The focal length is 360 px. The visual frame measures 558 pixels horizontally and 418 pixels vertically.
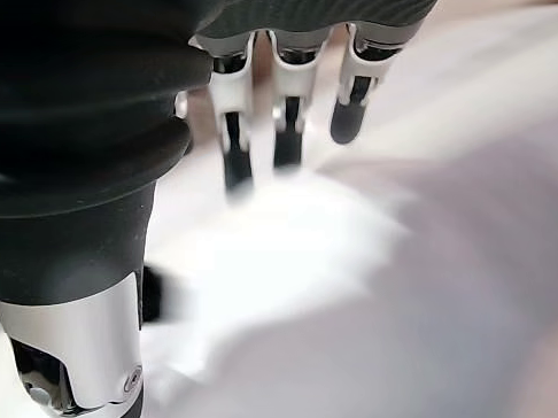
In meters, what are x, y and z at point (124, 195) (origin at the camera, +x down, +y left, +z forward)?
(-0.002, 0.026, 0.060)

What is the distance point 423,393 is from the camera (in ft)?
0.74

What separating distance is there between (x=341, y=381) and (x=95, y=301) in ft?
0.73

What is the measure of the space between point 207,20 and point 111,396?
8.6 cm

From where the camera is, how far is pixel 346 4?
0.10 meters

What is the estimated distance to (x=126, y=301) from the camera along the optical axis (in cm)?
7.9

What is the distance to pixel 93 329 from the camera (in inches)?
2.89

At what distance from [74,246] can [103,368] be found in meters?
0.04

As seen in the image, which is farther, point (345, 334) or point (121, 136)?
point (345, 334)

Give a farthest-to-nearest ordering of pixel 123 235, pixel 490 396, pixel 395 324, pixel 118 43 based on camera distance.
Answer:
pixel 395 324 → pixel 490 396 → pixel 123 235 → pixel 118 43

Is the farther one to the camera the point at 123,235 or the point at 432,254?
the point at 432,254

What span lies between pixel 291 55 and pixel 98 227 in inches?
4.29

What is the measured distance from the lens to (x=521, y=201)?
1.073ft

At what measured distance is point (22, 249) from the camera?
0.06 metres

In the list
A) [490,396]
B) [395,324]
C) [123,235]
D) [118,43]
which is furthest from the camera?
[395,324]

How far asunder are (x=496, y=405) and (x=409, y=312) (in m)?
0.09

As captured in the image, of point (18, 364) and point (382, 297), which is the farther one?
point (382, 297)

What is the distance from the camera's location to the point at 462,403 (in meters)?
0.21

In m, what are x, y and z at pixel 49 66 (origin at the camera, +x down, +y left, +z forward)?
(-0.017, 0.028, 0.043)

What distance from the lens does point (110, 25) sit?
0.158 ft

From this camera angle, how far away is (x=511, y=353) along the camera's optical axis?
0.23 metres

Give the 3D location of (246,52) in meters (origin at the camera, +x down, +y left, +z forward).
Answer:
(-0.061, 0.013, 0.148)

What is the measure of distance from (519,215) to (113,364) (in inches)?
12.97
